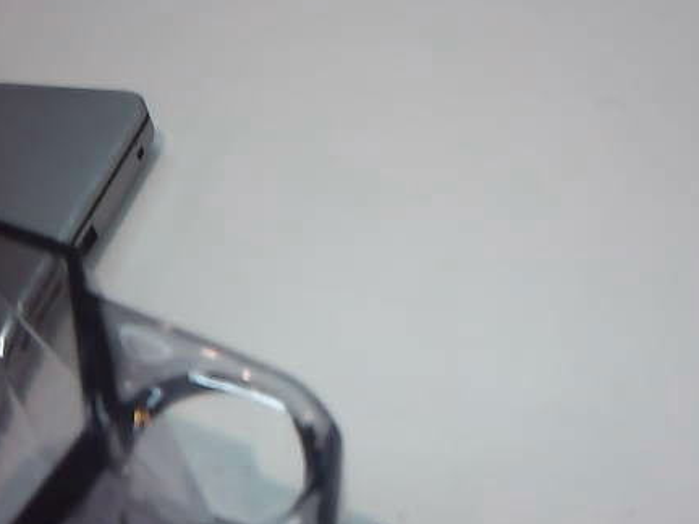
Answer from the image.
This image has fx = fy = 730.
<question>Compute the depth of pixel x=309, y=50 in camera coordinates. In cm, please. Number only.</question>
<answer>31.3</answer>
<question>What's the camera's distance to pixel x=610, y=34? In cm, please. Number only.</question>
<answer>29.9</answer>
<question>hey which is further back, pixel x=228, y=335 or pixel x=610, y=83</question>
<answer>pixel x=610, y=83</answer>
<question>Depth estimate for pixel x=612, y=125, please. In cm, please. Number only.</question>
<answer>26.4</answer>
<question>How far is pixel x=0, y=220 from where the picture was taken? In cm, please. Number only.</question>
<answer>23.4</answer>
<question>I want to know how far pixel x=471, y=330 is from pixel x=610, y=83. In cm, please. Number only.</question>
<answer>12.7</answer>
